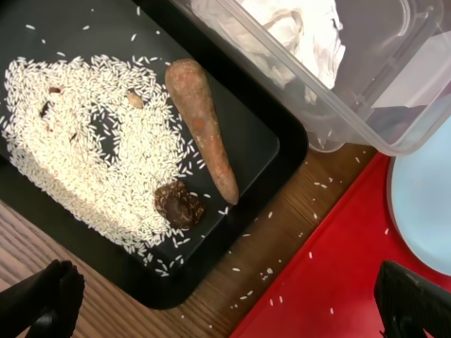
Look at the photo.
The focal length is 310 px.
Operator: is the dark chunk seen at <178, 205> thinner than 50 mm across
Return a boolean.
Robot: True
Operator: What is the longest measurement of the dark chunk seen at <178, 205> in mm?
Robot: I'd say 42 mm.
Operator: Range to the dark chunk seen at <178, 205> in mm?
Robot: About 244 mm from the camera.
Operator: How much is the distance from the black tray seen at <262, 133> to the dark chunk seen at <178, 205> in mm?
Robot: I get 99 mm.
